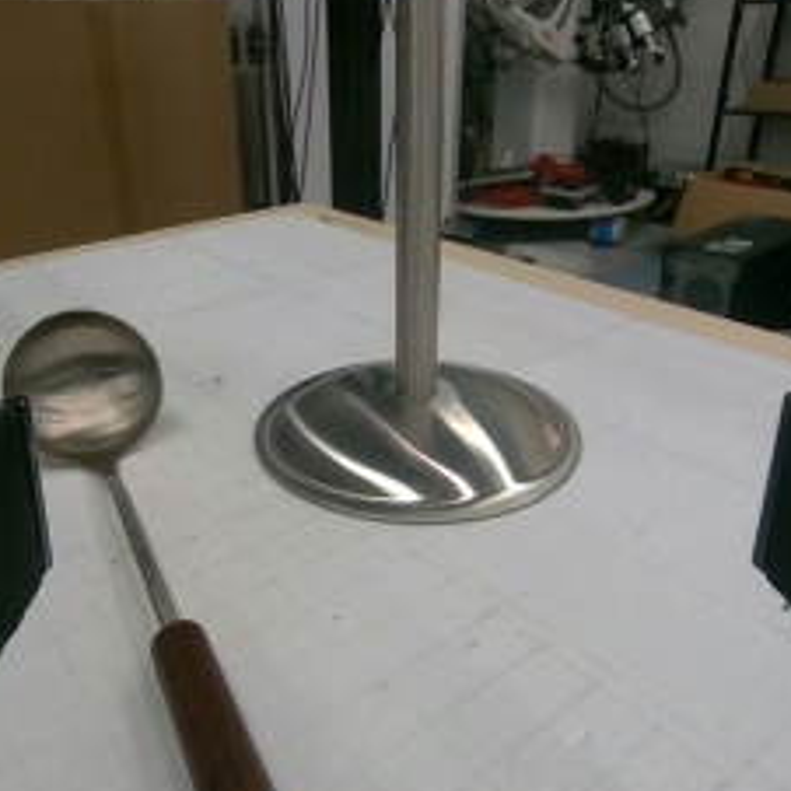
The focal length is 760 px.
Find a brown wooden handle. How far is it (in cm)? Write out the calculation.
Pixel: (222, 761)
Endpoints: (179, 738), (239, 712)
Size in pixels = sqrt((239 - 179)^2 + (738 - 712)^2) = 65 px
Actual size ≈ 1.6 cm
Distance = focal length * actual size / size in pixels = 760 * 1.6 / 65 = 18.7 cm
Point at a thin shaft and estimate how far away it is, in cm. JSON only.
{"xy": [134, 533], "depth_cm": 27.5}
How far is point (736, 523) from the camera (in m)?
0.279
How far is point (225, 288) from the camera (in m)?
0.554
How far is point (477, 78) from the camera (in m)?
2.995
